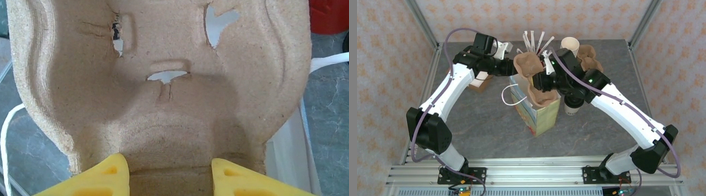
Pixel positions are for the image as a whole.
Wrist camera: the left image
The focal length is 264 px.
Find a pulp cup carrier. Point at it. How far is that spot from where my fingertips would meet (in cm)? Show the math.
Where the fingertips would meet: at (175, 171), depth: about 9.3 cm
Pulp cup carrier: at (158, 48), depth: about 12.2 cm
Forward = object depth - fingertip depth = 12.2 - 9.3 = 2.9 cm
Right of the fingertips: about -0.7 cm
Down from the fingertips: about -4.6 cm
Straight-line distance = sqrt(forward^2 + right^2 + down^2) = sqrt(2.9^2 + (-0.7)^2 + (-4.6)^2) = 5.5 cm
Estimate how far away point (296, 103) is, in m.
0.09
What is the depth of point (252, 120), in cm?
9.1
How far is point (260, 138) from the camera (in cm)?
8.9
